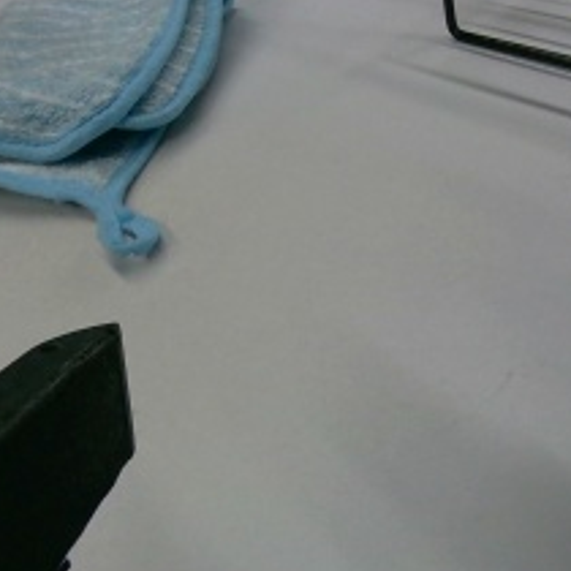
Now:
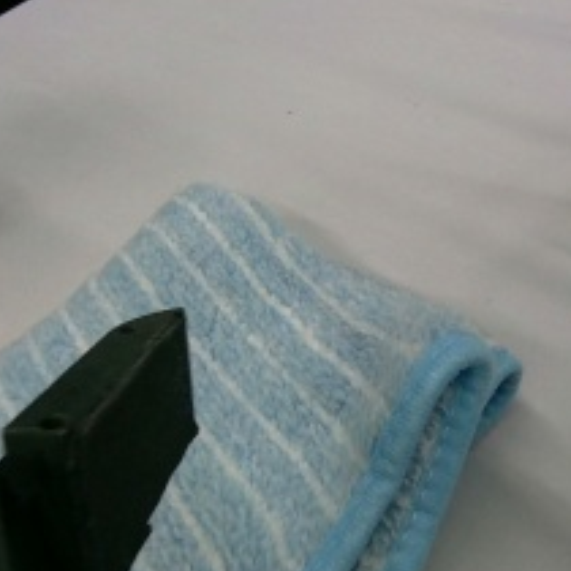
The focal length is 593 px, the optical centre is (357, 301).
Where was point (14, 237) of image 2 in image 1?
out of view
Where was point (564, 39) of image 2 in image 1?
out of view
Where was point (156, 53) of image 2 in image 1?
out of view
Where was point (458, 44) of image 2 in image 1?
out of view
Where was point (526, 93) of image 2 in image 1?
out of view
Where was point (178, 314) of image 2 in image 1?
on the gripper
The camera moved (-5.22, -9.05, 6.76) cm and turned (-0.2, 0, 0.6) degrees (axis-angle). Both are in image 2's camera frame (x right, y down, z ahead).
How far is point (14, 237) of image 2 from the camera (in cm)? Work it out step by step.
Same point in image 1: out of view, so can't triangulate
Estimated depth ≈ 26.7 cm
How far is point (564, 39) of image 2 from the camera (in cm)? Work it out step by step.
Same point in image 1: out of view, so can't triangulate
Estimated depth ≈ 26.6 cm
